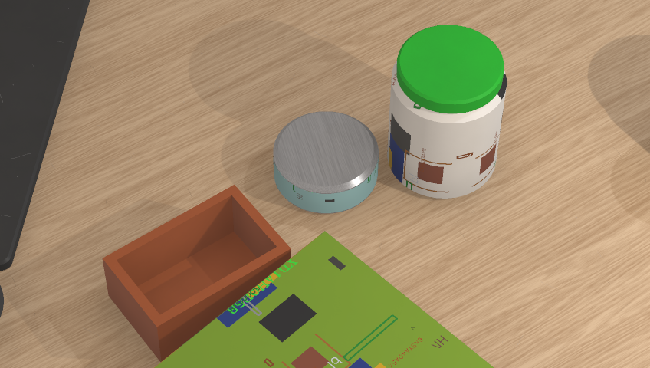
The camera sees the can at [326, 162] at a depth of one hundred thirty-four centimetres.
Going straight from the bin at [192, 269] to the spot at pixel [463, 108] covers twenty-five centimetres.
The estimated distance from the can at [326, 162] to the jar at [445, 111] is twelve centimetres.
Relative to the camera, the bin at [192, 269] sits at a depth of one hundred thirty-one centimetres.
